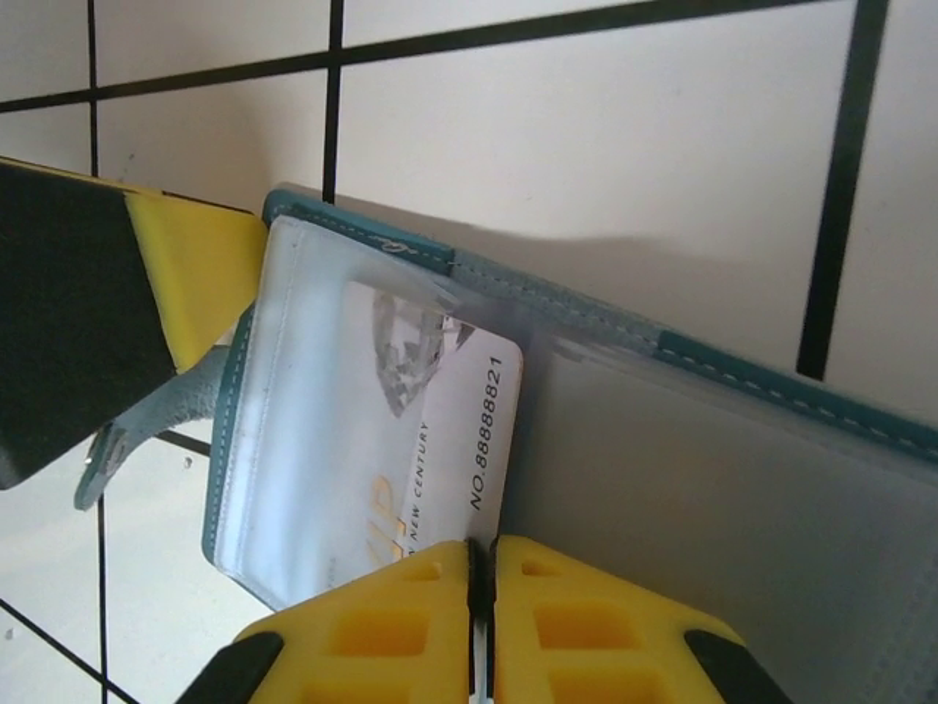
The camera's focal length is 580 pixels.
1. Is the card holder at pixel 584,304 horizontally offset to the right of the gripper?
yes
2. For the card holder at pixel 584,304 to reach the location of the silvery credit card at pixel 455,398, what distances along the camera's left/right, up/down and forward/back are needed?
1 inch left / 1 inch down / 0 inches forward
